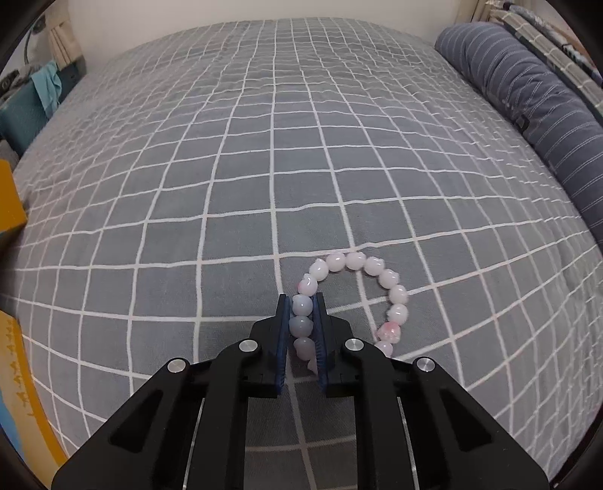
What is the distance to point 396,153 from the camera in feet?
0.67

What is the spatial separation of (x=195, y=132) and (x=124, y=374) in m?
0.24

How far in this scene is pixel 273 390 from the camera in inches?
2.46

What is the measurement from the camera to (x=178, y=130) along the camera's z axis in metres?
0.22

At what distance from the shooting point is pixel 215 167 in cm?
18.3

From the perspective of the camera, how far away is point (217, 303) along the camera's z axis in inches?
4.83

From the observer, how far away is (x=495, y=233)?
0.518 ft

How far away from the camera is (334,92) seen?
282 millimetres

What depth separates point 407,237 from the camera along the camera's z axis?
151 mm

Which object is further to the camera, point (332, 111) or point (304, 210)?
point (332, 111)

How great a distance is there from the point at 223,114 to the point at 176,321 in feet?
0.79

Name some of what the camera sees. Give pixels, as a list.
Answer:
- pink bracelet [358, 287]
- yellow box [11, 211]

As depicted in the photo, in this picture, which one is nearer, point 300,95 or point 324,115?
point 324,115

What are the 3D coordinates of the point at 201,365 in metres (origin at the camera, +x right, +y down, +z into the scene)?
(-0.035, 0.042, 0.069)

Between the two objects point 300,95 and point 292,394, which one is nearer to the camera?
point 292,394

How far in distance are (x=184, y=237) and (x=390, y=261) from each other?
138 millimetres

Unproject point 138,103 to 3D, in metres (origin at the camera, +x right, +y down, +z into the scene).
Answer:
(-0.302, -0.270, 0.290)

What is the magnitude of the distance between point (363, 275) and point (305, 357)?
59 mm
